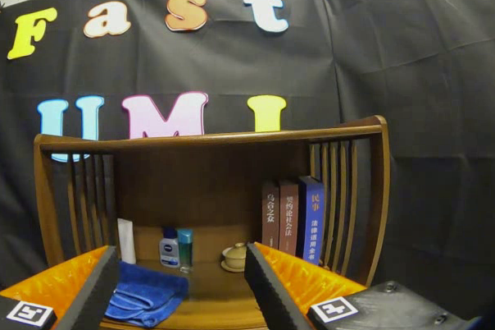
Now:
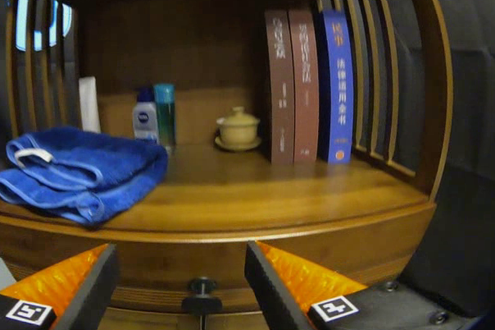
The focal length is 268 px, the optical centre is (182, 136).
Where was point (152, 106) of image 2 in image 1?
[175, 241]
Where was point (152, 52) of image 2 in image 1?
[176, 195]
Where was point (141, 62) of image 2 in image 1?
[167, 202]
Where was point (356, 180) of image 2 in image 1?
hidden
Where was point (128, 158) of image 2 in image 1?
[164, 290]
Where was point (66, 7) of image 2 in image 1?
[105, 157]
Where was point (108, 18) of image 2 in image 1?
[141, 162]
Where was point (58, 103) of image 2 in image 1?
[106, 236]
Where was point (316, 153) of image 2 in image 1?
hidden
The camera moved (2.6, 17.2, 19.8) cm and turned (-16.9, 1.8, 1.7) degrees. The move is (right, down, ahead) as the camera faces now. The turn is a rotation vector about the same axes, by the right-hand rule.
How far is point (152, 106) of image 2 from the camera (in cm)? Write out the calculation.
Match in image 1: (175, 241)
Lens distortion: too large to triangulate
Depth ≈ 51.2 cm
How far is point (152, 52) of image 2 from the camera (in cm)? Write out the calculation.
Match in image 1: (176, 195)
Lens distortion: too large to triangulate
Depth ≈ 54.4 cm
